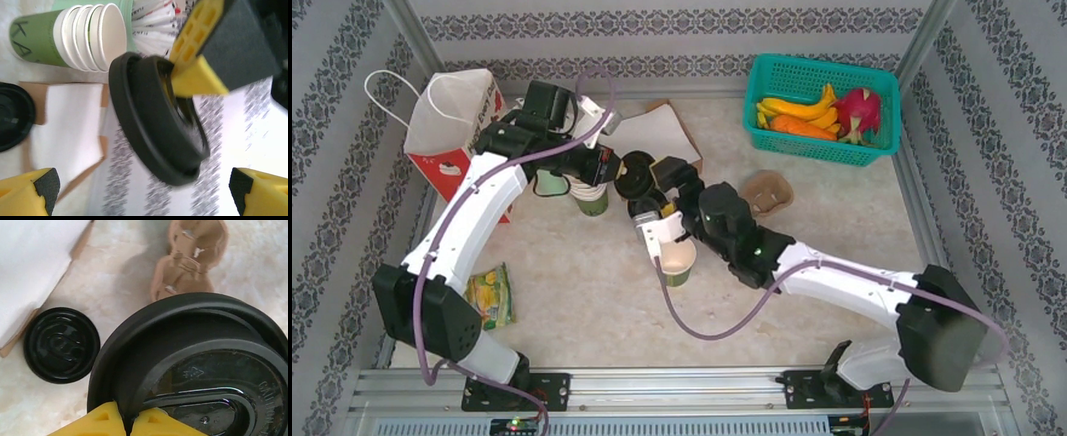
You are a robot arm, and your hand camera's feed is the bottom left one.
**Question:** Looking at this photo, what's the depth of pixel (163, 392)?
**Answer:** About 87 mm.

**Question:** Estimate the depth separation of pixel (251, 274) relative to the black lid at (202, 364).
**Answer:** It's 405 mm deeper.

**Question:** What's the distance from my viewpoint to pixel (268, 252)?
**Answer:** I'd estimate 528 mm.

